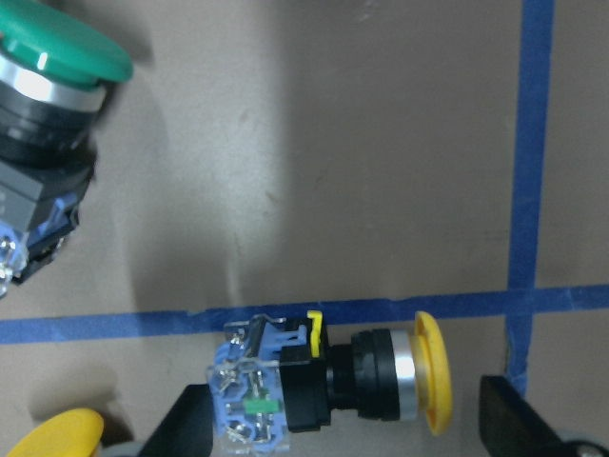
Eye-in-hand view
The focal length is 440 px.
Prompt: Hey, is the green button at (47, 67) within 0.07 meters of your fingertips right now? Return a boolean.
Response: False

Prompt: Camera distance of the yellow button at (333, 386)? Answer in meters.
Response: I'd estimate 0.137 meters.

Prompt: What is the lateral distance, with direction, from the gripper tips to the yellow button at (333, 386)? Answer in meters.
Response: 0.004 meters left or so.

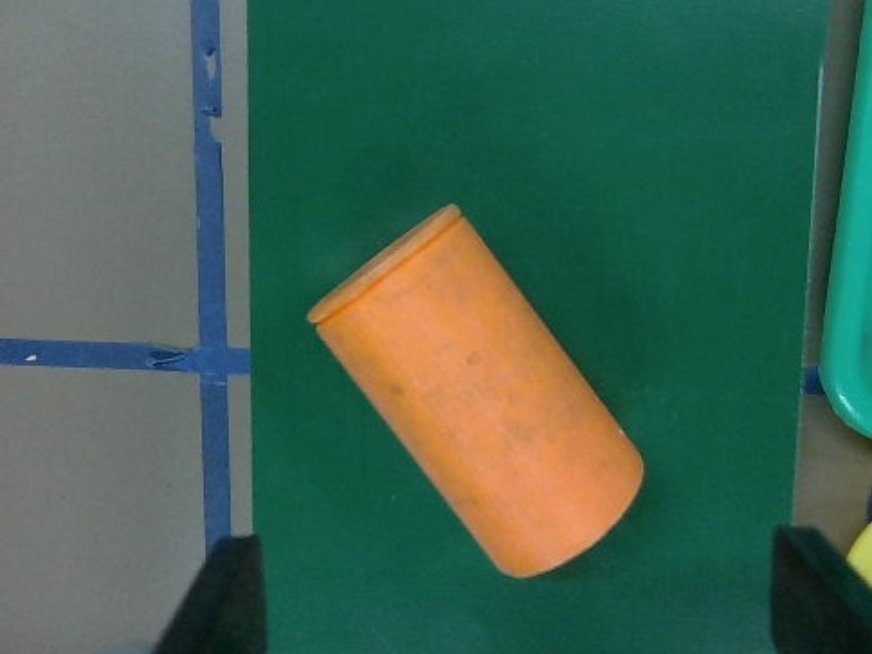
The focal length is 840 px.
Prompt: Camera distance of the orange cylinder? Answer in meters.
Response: I'd estimate 0.188 meters.

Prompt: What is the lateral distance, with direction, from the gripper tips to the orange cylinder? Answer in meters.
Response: 0.004 meters left or so.

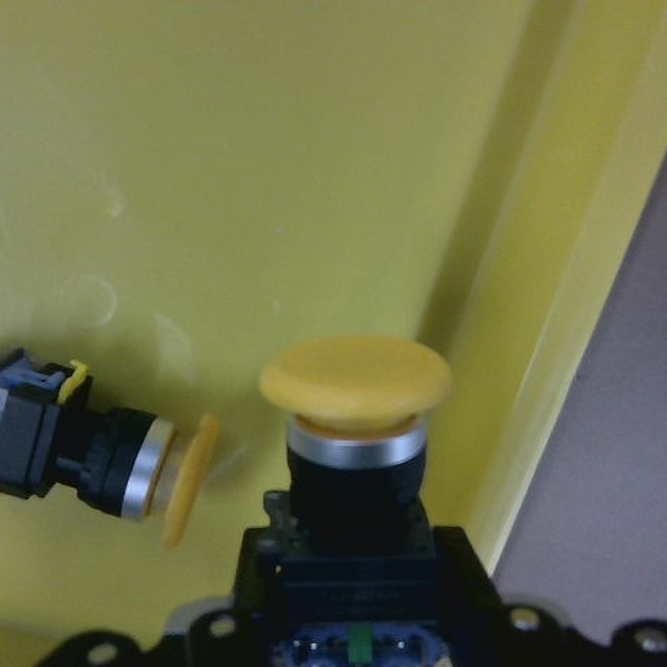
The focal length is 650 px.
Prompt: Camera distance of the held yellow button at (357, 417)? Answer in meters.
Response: I'd estimate 0.134 meters.

